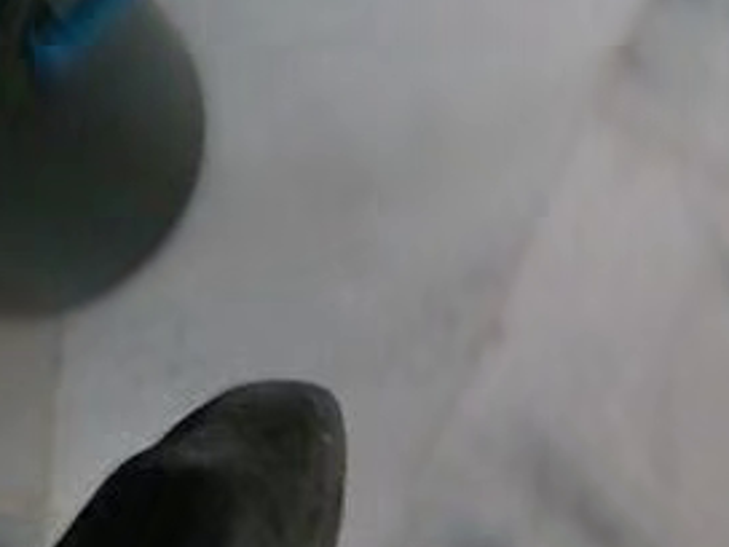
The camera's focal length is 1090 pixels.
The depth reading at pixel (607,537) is 60.3 cm.
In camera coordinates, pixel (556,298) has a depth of 62.8 cm.
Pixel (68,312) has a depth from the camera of 68.9 cm.
